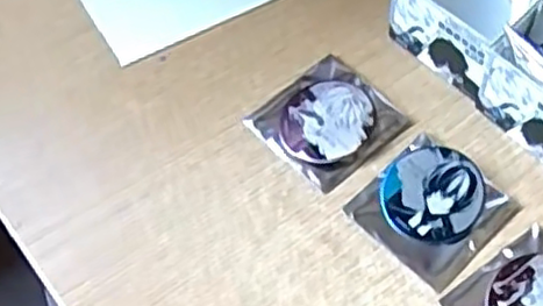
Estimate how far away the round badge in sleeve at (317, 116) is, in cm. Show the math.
Endpoints: (284, 162), (370, 83)
True span ~ 6.8 cm
Span in the image = sqrt((370 - 284)**2 + (162 - 83)**2) = 117 px
Focal length ~ 770 px
Distance from the camera = focal length * true span / span in the image = 770 * 6.8 / 117 = 44.8 cm
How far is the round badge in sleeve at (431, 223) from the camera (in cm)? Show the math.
Endpoints: (386, 164), (480, 252)
True span ~ 6.9 cm
Span in the image = sqrt((480 - 386)**2 + (252 - 164)**2) = 129 px
Distance from the camera = focal length * true span / span in the image = 770 * 6.9 / 129 = 41.2 cm
